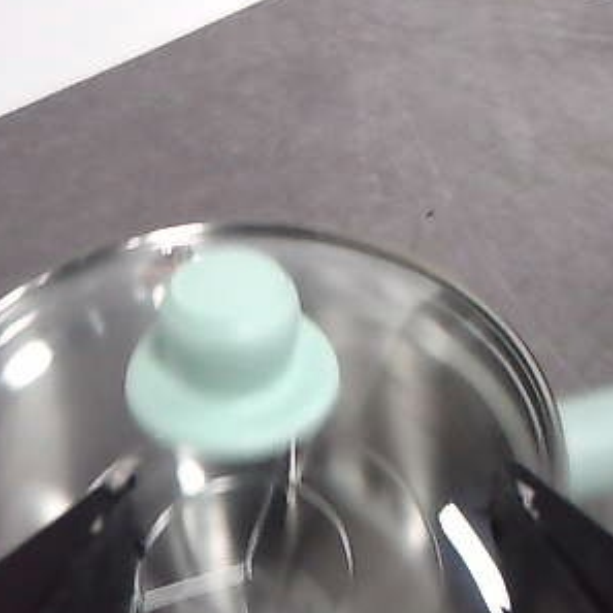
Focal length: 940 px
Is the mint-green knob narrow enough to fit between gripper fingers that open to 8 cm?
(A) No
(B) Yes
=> B
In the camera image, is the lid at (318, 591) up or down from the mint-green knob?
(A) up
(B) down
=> B
